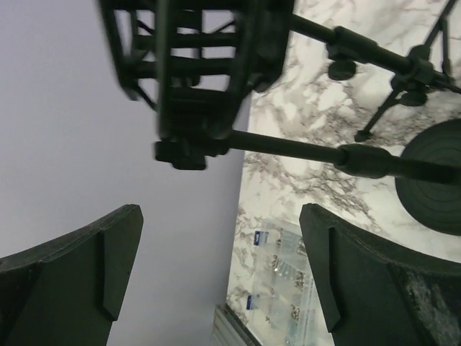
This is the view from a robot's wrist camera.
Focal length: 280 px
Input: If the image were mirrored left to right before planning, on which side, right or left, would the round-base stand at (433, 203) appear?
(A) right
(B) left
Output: (B)
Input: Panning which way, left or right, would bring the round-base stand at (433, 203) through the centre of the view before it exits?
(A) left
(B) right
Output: (B)
